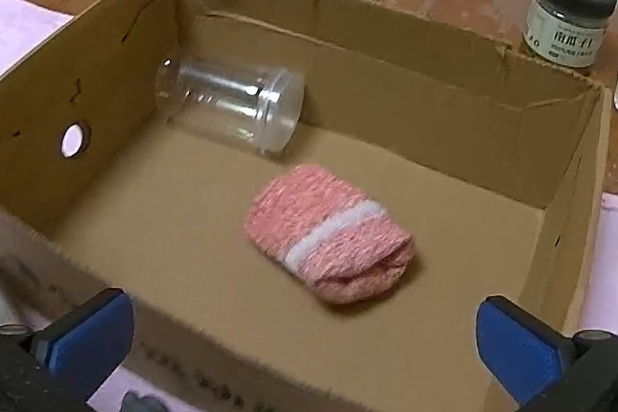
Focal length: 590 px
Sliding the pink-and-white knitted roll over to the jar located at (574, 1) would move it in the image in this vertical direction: up.
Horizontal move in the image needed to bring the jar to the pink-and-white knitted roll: left.
